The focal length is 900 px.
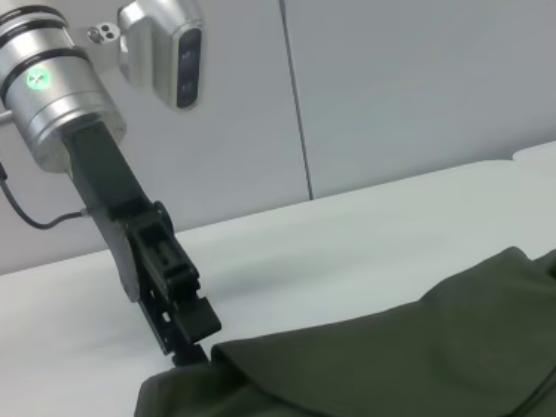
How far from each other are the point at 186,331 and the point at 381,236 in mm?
262

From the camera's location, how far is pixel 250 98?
861 mm

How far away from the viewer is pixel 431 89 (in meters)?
0.91

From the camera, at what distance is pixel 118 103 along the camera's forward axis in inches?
32.66

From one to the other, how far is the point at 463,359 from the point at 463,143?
47.8 cm

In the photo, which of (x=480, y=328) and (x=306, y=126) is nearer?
(x=480, y=328)

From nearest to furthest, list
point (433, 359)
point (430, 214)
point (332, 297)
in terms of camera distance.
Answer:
point (433, 359), point (332, 297), point (430, 214)

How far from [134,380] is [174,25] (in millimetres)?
224

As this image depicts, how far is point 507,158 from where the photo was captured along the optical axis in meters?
0.96

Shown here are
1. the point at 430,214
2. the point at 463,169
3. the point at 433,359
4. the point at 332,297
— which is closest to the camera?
the point at 433,359

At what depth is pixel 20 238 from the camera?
0.83 metres

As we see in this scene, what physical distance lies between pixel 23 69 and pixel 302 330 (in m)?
0.23

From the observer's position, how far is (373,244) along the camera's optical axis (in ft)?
2.40

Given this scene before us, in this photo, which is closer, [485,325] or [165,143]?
[485,325]

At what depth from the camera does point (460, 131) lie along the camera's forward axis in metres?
0.93

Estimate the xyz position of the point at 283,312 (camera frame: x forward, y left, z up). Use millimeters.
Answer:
(624, -4, -72)

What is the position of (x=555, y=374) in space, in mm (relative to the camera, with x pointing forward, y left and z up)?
(461, -144, -86)

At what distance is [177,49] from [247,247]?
9.90 inches

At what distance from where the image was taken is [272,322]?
610 millimetres

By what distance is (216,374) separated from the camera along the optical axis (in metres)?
0.52

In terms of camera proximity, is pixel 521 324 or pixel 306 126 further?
pixel 306 126

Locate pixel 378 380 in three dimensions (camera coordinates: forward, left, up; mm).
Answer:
(491, -55, -95)

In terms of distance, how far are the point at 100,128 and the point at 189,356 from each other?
15.1 centimetres
